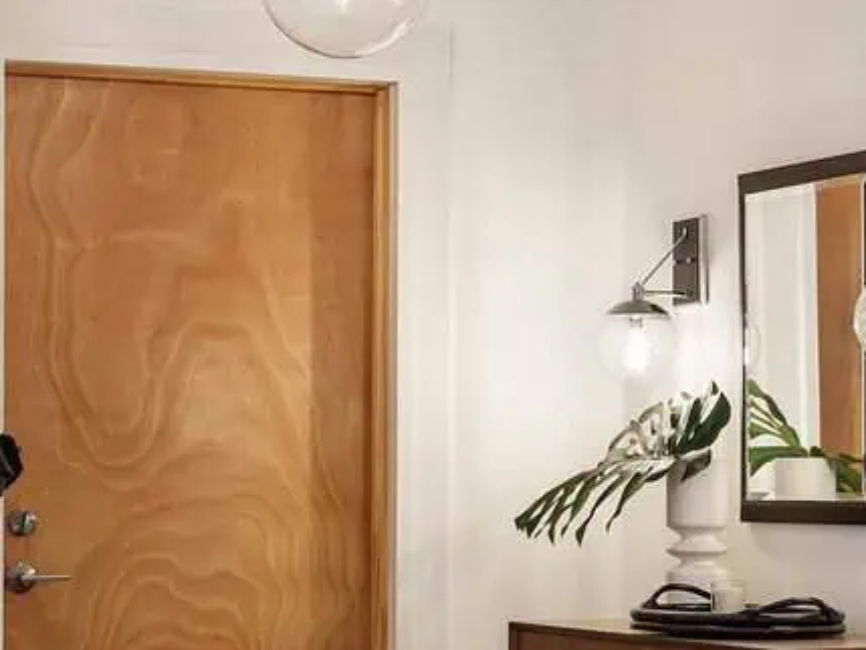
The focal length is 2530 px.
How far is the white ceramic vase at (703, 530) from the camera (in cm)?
529.7
